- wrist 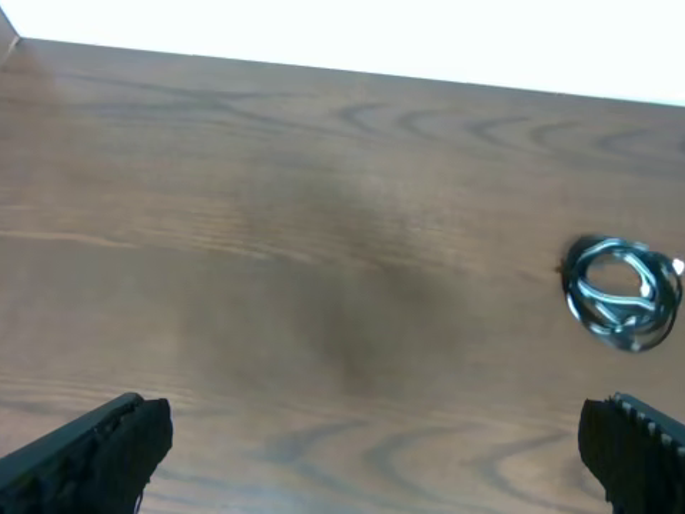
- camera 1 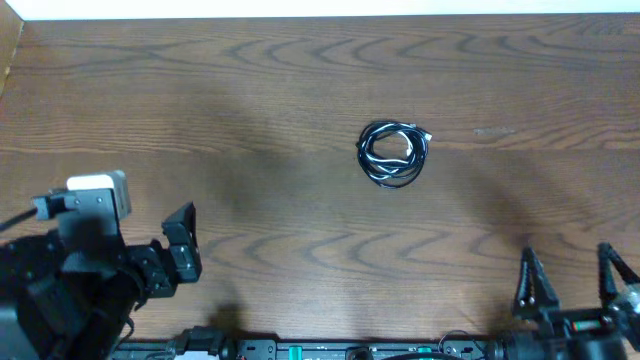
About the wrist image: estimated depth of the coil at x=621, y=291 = 557 mm.
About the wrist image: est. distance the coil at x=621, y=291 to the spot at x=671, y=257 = 97 mm.
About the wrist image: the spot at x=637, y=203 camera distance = 621 mm.
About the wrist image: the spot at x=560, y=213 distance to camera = 611 mm.
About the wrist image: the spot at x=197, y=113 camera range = 684 mm.
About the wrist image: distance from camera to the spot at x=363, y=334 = 527 mm.
